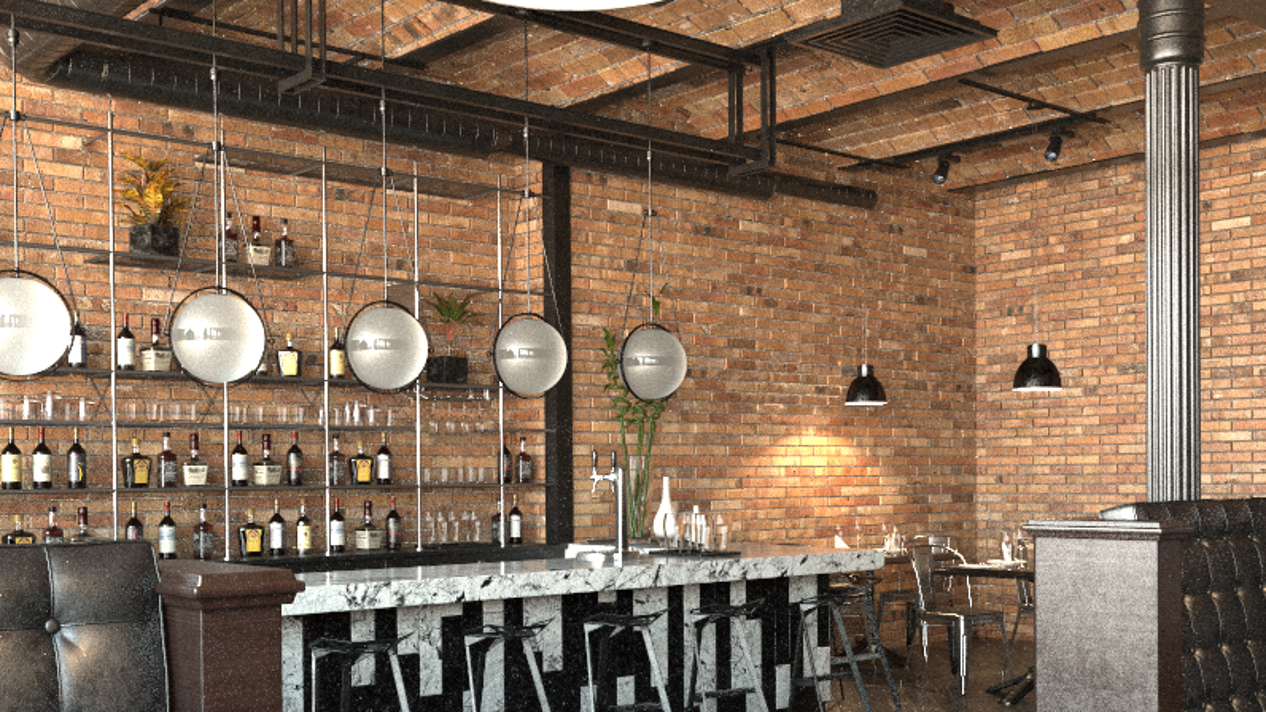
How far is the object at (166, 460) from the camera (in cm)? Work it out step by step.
Edges: (167, 432), (167, 488)
Physical size ≈ 28.2 cm
Apparent size = 488 − 432 = 56 px
Focal length ≈ 1410 px
Distance = focal length × physical size / apparent size = 1410 × 28.2 / 56 = 710.0 cm
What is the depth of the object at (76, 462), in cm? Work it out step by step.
Edges: (76, 427), (77, 489)
Physical size ≈ 29.6 cm
Apparent size = √((77 − 76)² + (489 − 427)²) = 62 px
Distance = focal length × physical size / apparent size = 1410 × 29.6 / 62 = 673.2 cm
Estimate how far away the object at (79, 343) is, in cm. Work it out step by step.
Edges: (76, 311), (77, 368)
Physical size ≈ 27.5 cm
Apparent size = √((77 − 76)² + (368 − 311)²) = 57 px
Distance = focal length × physical size / apparent size = 1410 × 27.5 / 57 = 680.3 cm
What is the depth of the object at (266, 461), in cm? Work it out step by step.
Edges: (264, 432), (268, 486)
Physical size ≈ 28.7 cm
Apparent size = √((268 − 264)² + (486 − 432)²) = 54 px
Distance = focal length × physical size / apparent size = 1410 × 28.7 / 54 = 749.4 cm
